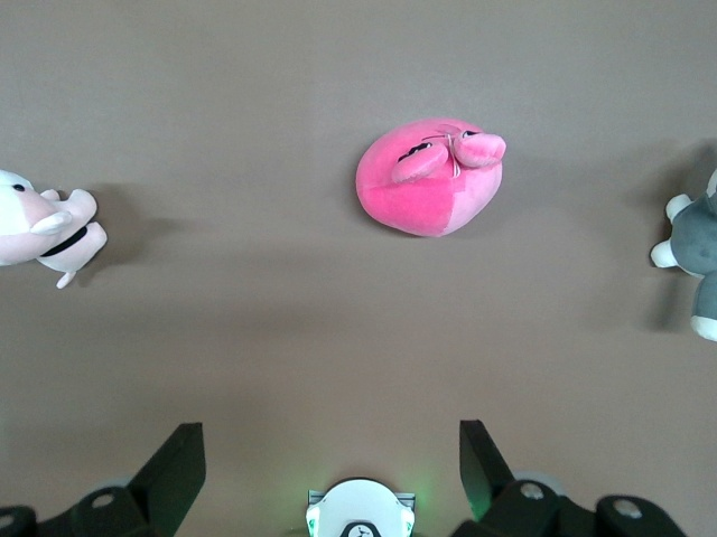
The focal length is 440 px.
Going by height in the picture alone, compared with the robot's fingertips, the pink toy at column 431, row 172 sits higher.
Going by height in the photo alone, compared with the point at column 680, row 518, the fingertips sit higher.
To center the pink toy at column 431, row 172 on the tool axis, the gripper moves 9.2 cm to the right and 13.0 cm up.
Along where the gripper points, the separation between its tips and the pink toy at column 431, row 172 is 32.9 cm.
